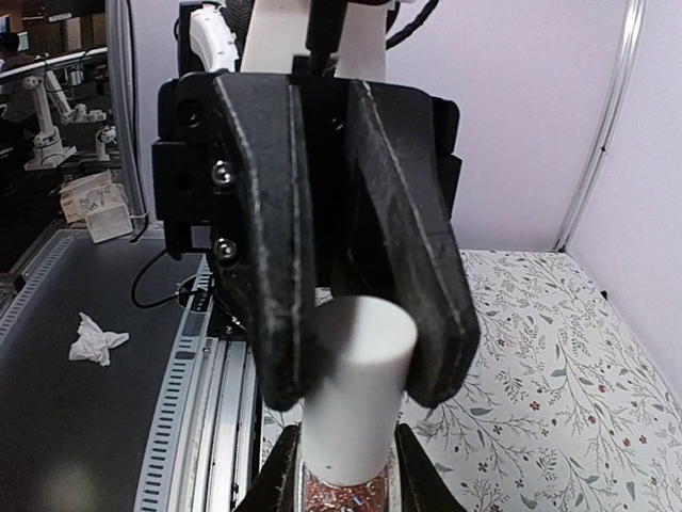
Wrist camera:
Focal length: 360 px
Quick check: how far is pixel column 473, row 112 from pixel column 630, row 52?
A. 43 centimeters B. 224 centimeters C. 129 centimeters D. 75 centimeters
A. 43 centimeters
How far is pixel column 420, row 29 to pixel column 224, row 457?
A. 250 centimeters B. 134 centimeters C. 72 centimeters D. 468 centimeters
C. 72 centimeters
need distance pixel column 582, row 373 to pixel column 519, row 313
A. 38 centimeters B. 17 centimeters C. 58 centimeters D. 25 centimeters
B. 17 centimeters
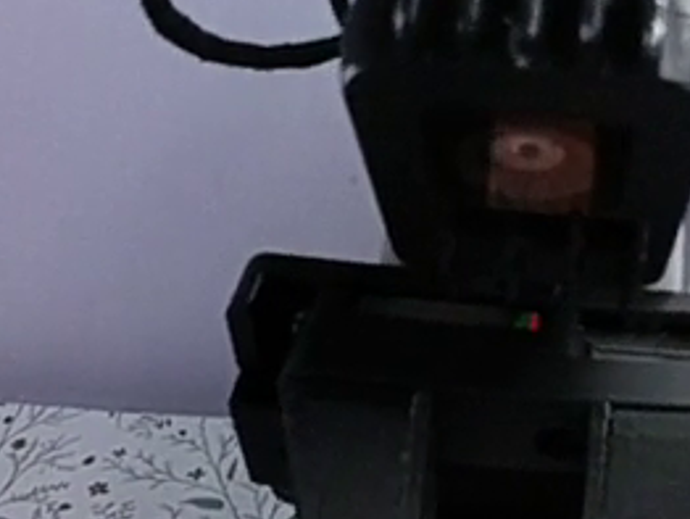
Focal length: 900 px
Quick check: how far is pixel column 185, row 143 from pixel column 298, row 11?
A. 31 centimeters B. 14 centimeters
B. 14 centimeters
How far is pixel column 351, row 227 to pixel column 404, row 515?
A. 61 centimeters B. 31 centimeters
A. 61 centimeters
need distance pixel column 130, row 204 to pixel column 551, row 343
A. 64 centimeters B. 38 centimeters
A. 64 centimeters
